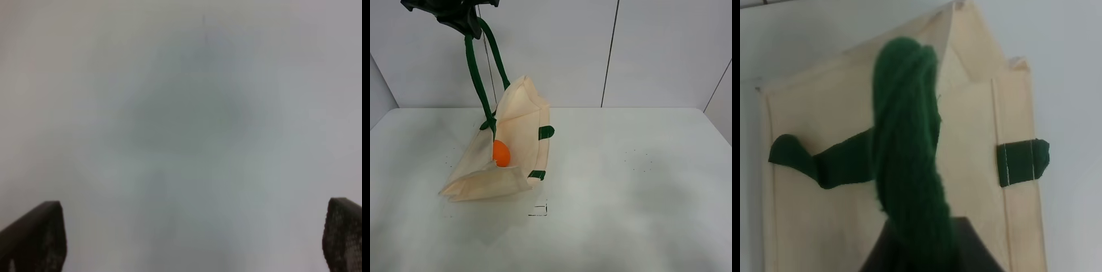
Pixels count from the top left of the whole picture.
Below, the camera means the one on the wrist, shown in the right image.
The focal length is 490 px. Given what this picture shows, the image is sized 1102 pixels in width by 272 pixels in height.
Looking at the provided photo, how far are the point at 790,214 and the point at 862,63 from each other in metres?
0.159

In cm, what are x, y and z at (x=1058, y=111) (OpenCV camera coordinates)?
(14.0, -2.5, 50.0)

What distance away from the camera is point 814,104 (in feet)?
1.547

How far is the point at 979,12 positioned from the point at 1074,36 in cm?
10.7

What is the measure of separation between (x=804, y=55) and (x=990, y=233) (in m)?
0.251

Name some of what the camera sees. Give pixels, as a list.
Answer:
- handle (908, 148)

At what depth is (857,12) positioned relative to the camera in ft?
1.654

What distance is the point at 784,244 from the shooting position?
17.70 inches

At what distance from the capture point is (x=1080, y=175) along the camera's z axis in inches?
19.19

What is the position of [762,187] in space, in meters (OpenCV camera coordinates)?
(-0.149, 0.049, 0.462)

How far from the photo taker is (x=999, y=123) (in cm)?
46.9

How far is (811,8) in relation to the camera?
501 mm

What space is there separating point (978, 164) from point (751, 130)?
22.0 centimetres

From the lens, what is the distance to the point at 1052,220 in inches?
18.69

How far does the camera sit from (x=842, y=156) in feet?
1.416
